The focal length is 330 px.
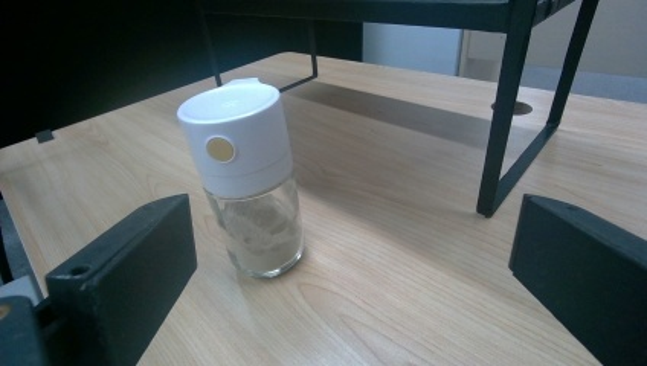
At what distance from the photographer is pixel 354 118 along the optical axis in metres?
0.536

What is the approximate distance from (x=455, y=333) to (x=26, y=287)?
0.375 m

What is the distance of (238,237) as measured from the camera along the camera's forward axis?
0.253 meters

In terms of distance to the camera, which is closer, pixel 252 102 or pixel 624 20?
pixel 252 102

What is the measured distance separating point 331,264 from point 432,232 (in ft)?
0.329

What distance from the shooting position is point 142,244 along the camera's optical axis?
0.230 ft

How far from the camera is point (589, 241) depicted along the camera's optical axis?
6.9 centimetres

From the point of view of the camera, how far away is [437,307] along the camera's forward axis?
0.246m

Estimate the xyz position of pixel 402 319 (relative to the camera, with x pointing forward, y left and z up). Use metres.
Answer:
(0.241, -0.057, -0.100)

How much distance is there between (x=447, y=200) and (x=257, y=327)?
0.732ft

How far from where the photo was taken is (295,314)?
9.95 inches

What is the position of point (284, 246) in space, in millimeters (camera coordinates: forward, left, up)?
(268, 31, -51)

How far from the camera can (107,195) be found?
0.419 metres

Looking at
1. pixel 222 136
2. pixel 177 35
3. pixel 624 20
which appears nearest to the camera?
pixel 222 136

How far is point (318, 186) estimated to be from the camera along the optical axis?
39.0 cm

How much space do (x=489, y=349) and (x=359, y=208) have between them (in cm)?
17.3

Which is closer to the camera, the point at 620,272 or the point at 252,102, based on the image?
the point at 620,272

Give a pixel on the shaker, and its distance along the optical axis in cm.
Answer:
[244, 179], 22.0 cm
